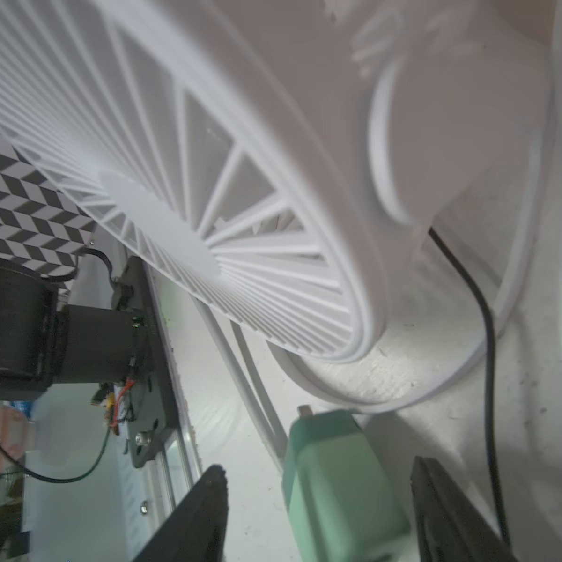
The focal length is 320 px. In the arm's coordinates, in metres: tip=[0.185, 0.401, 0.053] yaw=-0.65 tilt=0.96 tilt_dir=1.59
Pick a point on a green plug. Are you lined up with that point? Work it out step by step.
Green plug: pixel (340, 486)
Going straight down, the gripper lands at: (318, 461)
Gap right in the image ≈ 0.007 m
Gap up in the image ≈ -0.006 m
Image right, in the arm's axes = (cos(yaw), sin(yaw)) = (cos(-0.65), sin(-0.65)) = (0.796, -0.605)
Image up, in the arm's axes = (-sin(yaw), cos(yaw)) = (0.605, 0.796)
Move = gap right × image right + gap up × image up = 0.007 × (0.796, -0.605) + (-0.006) × (0.605, 0.796) = (0.002, -0.009) m
Target = tip + move = (0.185, 0.401) + (0.002, -0.009) = (0.187, 0.392) m
Distance to move = √(0.002² + (-0.009)²) = 0.009 m
Lined up (within 0.02 m)? 0.009 < 0.02, so yes
